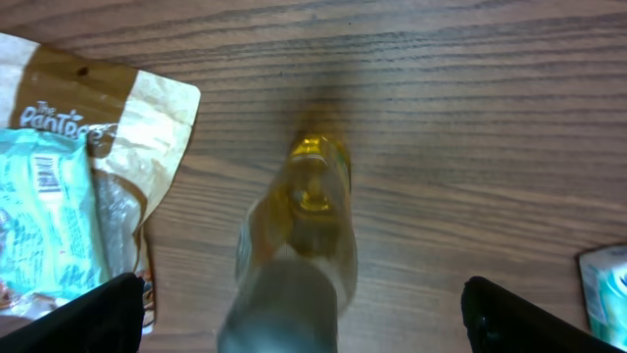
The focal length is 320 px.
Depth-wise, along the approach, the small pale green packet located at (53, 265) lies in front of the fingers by 10 centimetres.
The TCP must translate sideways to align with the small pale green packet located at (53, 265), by 18 centimetres to the left.
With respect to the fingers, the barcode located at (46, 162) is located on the left.
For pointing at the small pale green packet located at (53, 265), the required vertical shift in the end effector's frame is down.
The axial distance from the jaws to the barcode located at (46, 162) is 11 centimetres.
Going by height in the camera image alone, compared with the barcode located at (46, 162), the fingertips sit lower.
